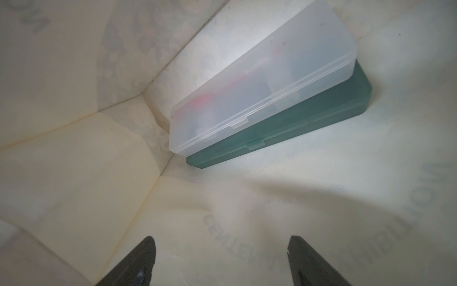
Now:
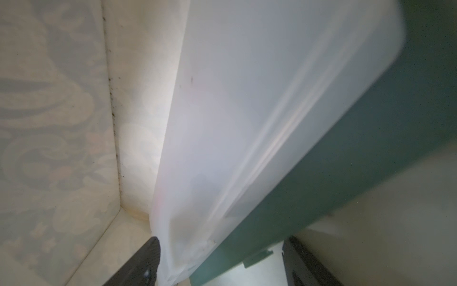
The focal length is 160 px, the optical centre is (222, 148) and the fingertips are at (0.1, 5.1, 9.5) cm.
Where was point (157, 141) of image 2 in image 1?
[220, 61]
